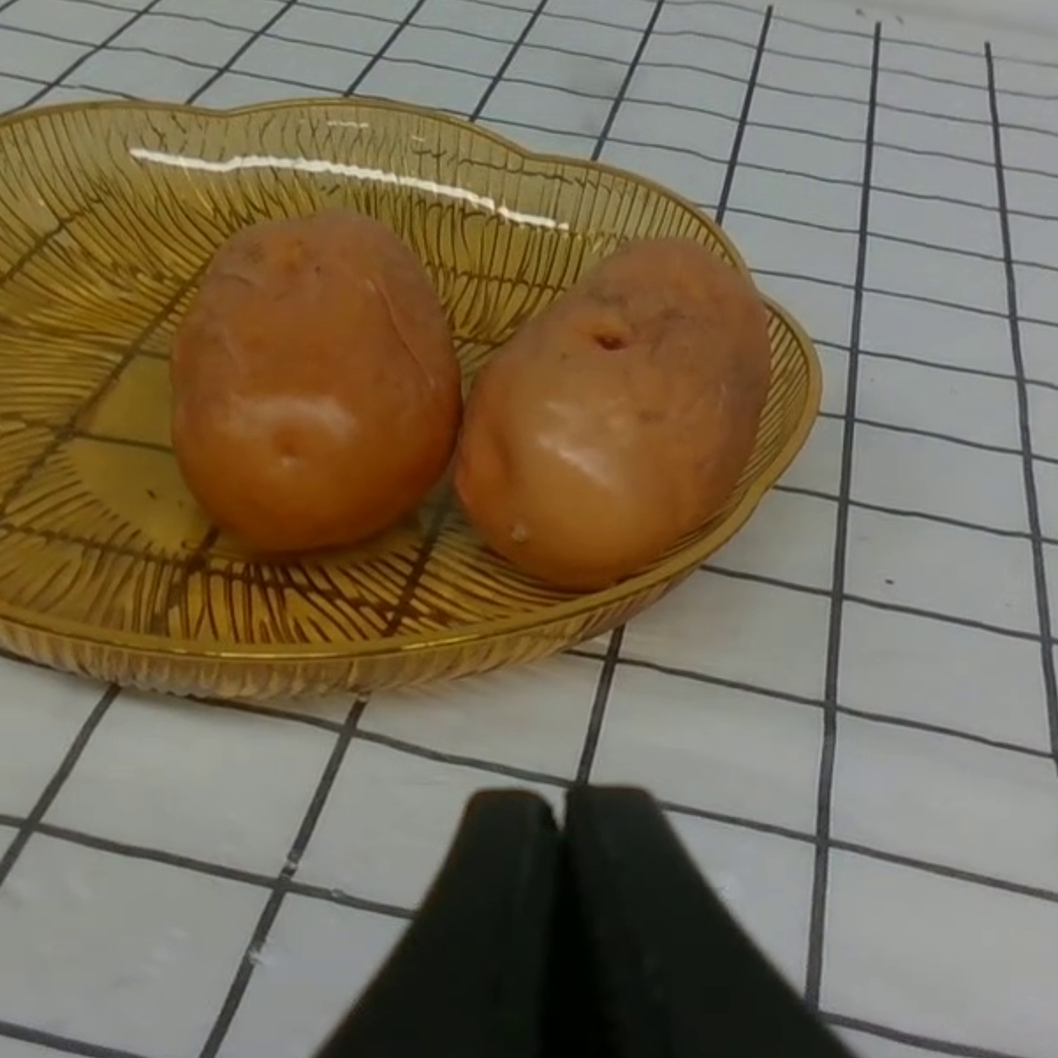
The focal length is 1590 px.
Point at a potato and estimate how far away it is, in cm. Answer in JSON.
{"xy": [314, 365], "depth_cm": 32.9}
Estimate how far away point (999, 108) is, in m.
0.63
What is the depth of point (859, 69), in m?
0.65
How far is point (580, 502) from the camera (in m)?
0.32
